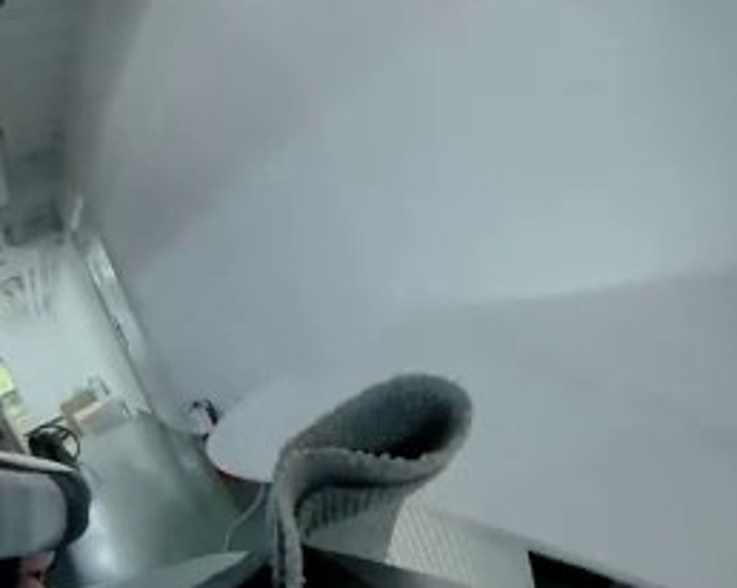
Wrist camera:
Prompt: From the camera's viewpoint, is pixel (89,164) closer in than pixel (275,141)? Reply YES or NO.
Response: NO

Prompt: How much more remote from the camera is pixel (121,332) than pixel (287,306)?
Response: 187.2 centimeters

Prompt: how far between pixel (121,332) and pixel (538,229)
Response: 352.2 centimeters

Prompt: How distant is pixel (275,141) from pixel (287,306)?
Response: 54.7 centimeters

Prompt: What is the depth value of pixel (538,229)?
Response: 77.2 centimeters

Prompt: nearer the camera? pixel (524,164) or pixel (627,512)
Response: Pixel (627,512)

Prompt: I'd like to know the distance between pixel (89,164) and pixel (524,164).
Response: 262.3 centimeters

